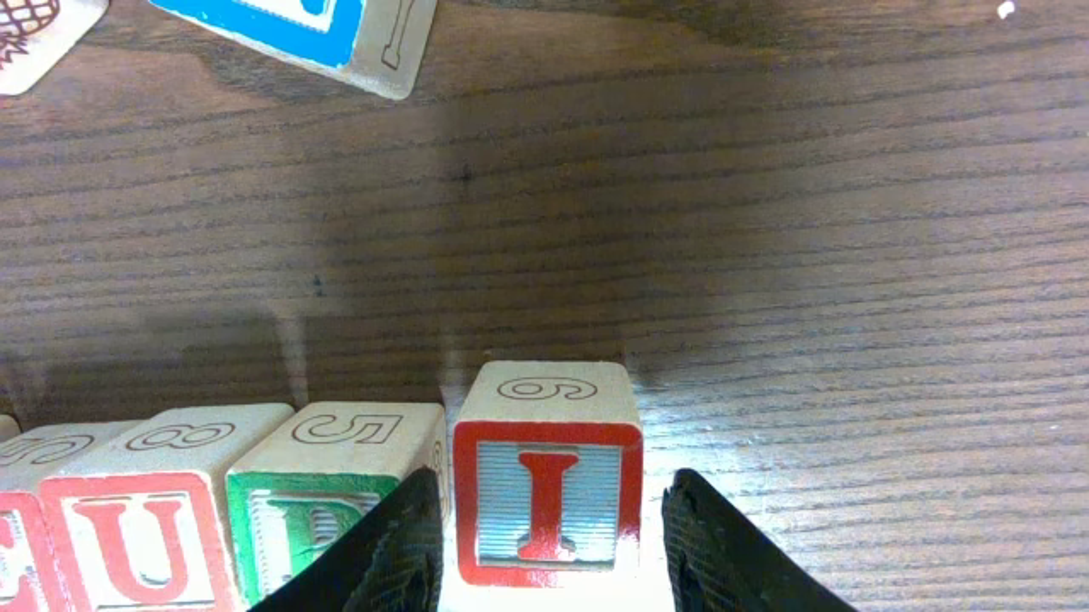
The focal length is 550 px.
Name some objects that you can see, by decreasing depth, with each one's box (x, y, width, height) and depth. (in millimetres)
white block: [228, 403, 221, 201], 92 mm
white block: [151, 0, 285, 99], 83 mm

